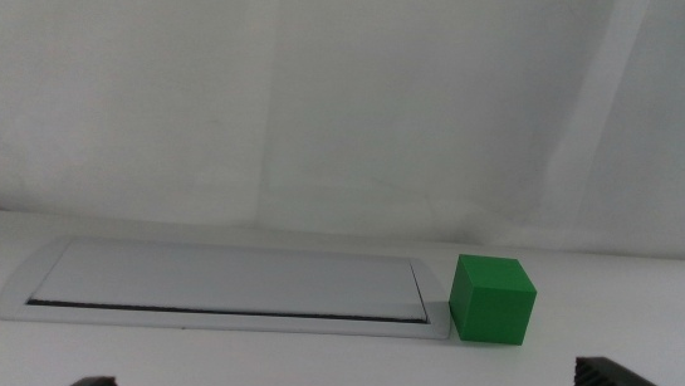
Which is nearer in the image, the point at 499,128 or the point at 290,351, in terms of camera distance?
the point at 290,351

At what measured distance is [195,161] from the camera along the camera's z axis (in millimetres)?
545

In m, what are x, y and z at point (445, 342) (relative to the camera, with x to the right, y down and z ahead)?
(0.078, 0.113, 0.428)

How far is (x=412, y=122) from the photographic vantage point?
54.0 cm

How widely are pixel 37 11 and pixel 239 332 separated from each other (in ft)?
1.04

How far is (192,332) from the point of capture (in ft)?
1.33

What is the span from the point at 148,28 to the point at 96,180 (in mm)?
157

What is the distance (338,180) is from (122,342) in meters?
0.25

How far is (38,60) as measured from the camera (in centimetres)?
50.2

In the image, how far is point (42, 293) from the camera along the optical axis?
0.43m

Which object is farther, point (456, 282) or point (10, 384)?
point (456, 282)

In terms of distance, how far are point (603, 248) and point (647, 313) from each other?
0.14 meters

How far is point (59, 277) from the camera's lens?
0.45 metres

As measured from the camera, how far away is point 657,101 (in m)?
0.55

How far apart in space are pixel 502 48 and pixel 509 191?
5.81 inches

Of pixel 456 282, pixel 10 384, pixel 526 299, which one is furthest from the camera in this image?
pixel 456 282

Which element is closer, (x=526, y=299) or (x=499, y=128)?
(x=526, y=299)

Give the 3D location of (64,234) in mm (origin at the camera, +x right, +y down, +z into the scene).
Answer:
(-247, 37, 520)

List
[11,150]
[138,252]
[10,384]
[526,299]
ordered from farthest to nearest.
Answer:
[11,150], [138,252], [526,299], [10,384]

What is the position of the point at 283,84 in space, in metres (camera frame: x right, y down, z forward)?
(-0.053, -0.098, 0.517)

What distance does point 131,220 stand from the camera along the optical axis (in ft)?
1.86

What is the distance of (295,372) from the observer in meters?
0.38

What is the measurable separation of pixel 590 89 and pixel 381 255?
25.4 centimetres
